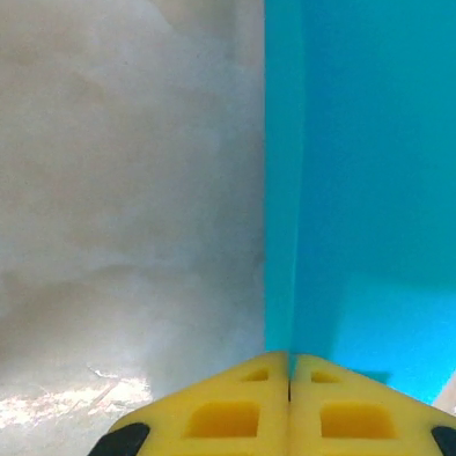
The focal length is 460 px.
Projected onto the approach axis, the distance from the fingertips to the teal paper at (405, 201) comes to four centimetres.
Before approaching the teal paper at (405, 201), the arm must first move three centimetres to the right and two centimetres up.
